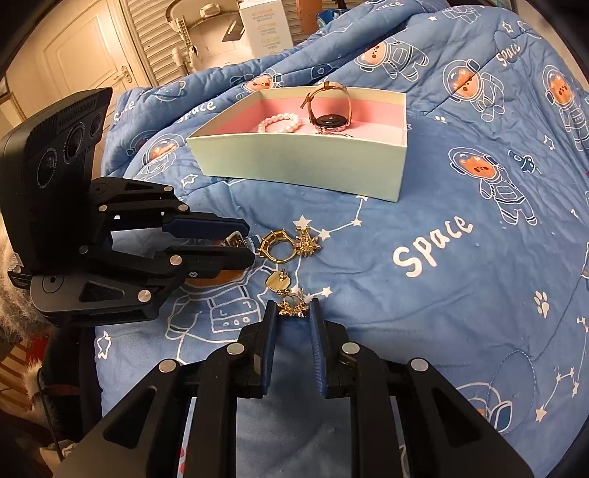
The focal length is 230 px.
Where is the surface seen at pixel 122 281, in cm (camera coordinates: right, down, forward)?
(-8.7, 1.7, 8.9)

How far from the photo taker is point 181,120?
0.30 m

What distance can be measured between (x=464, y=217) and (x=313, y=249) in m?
0.12

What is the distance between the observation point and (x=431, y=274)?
0.12 meters

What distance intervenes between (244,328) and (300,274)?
0.174ft

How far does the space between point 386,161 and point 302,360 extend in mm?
131

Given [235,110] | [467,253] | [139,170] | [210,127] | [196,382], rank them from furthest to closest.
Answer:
[139,170] → [235,110] → [210,127] → [467,253] → [196,382]

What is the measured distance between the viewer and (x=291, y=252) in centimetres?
14.7

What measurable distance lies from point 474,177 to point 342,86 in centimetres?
16.7

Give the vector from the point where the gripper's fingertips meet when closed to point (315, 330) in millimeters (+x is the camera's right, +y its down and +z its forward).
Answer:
(8, -1, -38)

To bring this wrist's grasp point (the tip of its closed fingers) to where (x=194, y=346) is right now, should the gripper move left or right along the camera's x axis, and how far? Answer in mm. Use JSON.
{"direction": "left", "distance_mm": 59}

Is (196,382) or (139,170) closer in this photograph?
(196,382)

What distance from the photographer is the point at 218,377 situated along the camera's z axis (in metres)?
0.06

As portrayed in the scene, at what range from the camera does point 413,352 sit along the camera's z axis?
0.313ft

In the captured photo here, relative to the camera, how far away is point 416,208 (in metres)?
0.15

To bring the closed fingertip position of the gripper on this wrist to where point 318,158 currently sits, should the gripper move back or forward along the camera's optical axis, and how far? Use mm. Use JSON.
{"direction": "forward", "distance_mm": 24}

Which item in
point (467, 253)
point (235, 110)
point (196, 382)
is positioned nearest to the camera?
point (196, 382)

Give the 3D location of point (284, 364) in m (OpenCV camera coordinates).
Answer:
(-0.005, 0.059, 0.104)

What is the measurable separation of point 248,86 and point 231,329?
0.37 meters

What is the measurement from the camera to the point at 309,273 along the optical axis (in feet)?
0.45

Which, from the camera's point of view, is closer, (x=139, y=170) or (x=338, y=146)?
(x=338, y=146)

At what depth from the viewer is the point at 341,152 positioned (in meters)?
0.14

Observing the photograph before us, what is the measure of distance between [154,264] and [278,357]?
81 mm

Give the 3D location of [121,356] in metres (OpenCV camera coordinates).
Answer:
(-0.119, 0.075, 0.108)

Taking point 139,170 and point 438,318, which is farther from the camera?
point 139,170

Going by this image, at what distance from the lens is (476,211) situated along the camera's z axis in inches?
5.29

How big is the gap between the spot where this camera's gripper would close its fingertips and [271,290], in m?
0.02
